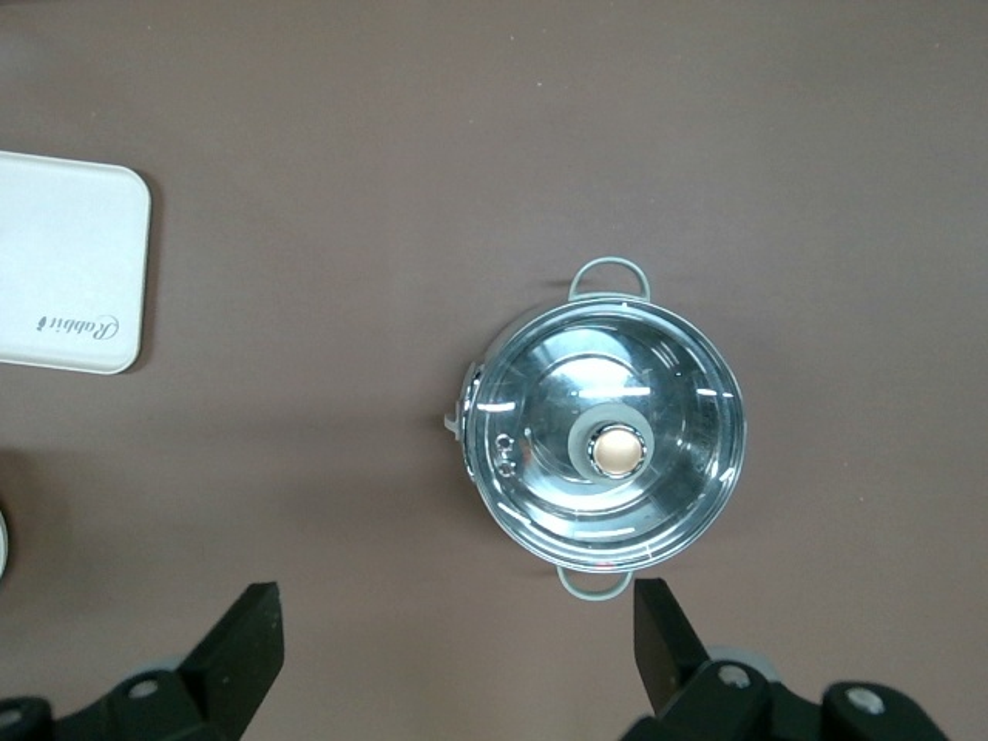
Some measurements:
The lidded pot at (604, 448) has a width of 9.5 inches.
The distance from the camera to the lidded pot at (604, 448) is 18.4 inches.
